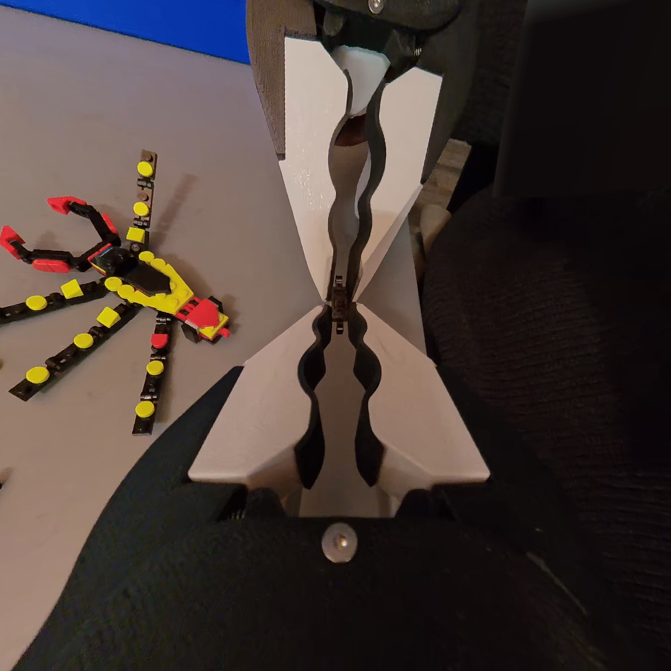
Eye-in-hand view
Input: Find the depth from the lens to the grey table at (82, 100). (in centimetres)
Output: 24.9 cm
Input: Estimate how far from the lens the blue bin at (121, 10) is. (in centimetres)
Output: 27.8 cm
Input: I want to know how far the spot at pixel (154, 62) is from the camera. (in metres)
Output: 0.290 m
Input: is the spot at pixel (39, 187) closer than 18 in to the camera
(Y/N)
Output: Y
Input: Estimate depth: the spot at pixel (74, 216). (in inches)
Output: 8.1 in
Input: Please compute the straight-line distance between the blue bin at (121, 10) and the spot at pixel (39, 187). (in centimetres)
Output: 20.3 cm
